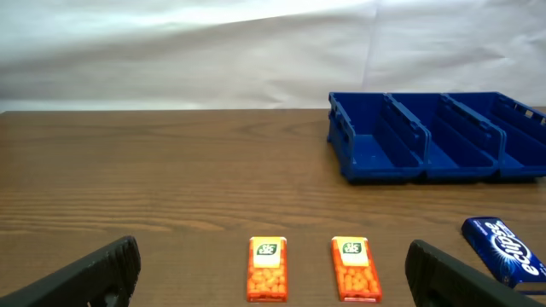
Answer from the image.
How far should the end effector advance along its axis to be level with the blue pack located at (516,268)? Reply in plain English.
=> 12.2 centimetres in the pointing direction.
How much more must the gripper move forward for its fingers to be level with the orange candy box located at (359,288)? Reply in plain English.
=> Around 10.0 centimetres forward.
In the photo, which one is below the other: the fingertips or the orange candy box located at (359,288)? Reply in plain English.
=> In the photo, the orange candy box located at (359,288) is below the fingertips.
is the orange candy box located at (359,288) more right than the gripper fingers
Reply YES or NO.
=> YES.
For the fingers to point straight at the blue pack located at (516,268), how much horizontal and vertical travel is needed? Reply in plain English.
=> Translate 22.1 centimetres to the right and 13.1 centimetres down.
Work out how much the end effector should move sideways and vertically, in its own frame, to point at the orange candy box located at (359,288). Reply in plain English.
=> To center the orange candy box located at (359,288) on the tool axis, the gripper moves 7.6 centimetres to the right and 14.2 centimetres down.
